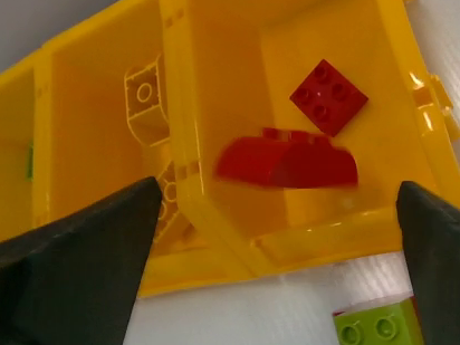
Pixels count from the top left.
Input: If we cropped this photo down to only its right half, would the green brick located at x=381, y=337 still be in it?
a) no
b) yes
Output: b
Input: Reading the image from its top edge downward, does the red lego located at x=326, y=97 come after the green brick located at x=381, y=337?
a) no
b) yes
Output: a
Input: If you were moving the red lego located at x=326, y=97 instead, would you move it right or left, as the camera sees it, to put it dead centre?
a) right
b) left
Output: b
